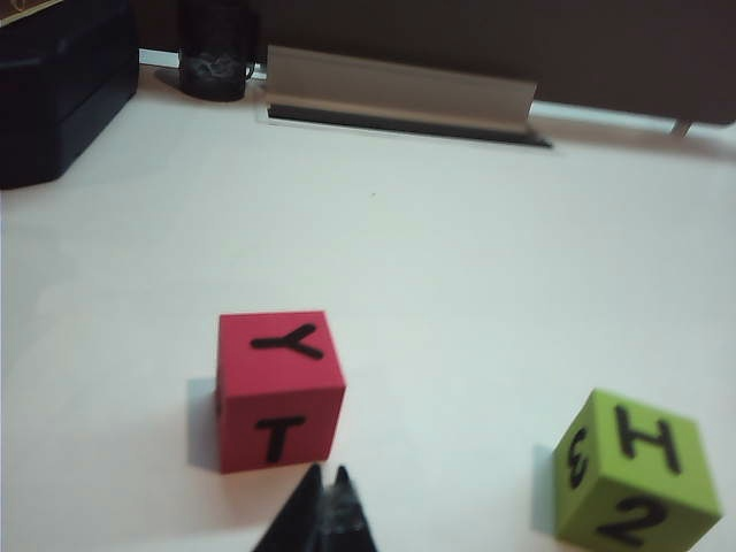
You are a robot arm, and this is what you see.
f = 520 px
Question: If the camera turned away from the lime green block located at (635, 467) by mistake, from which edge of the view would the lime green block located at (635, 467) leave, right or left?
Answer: right

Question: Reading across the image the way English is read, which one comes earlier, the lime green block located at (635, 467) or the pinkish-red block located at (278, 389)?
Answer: the pinkish-red block

